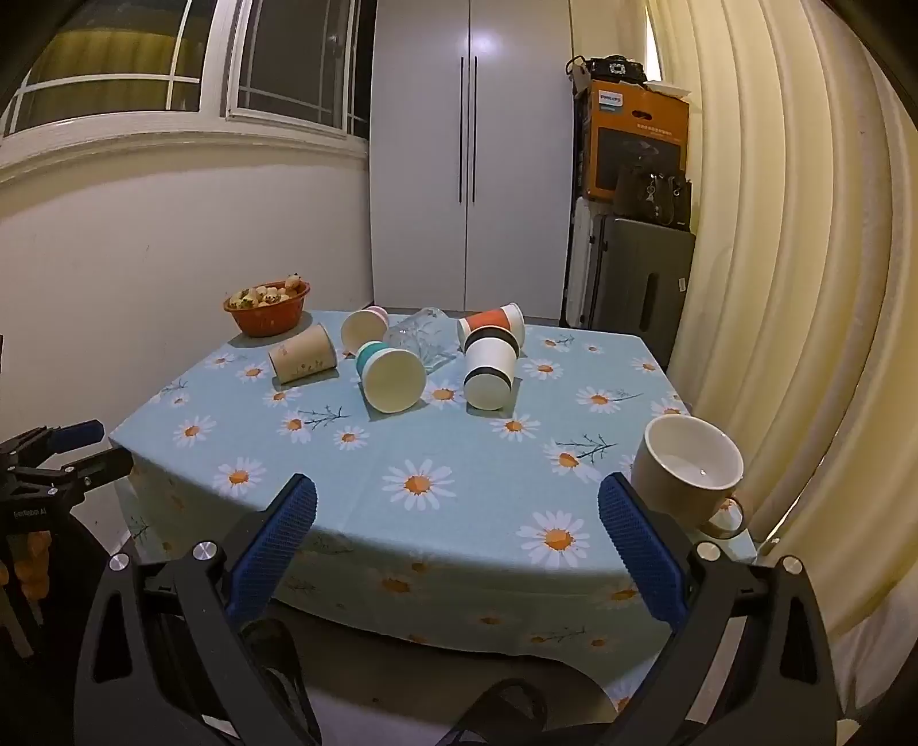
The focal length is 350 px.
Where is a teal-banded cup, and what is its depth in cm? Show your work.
Pixel: (391, 376)
Opposite edges: (376, 410), (398, 348)
Apparent size = √((398 − 376)² + (410 − 348)²) = 66 px
Real size ≈ 7.5 cm
Distance = focal length × real size ÷ apparent size = 350 × 7.5 ÷ 66 = 39.8 cm
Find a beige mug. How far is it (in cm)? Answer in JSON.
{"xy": [689, 468], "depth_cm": 28.2}
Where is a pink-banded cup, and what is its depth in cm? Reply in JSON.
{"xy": [365, 327], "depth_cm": 51.4}
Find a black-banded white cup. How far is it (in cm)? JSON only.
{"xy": [489, 368], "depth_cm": 39.5}
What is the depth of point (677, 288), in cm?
108.4
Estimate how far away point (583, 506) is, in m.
0.284
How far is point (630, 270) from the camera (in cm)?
110.6
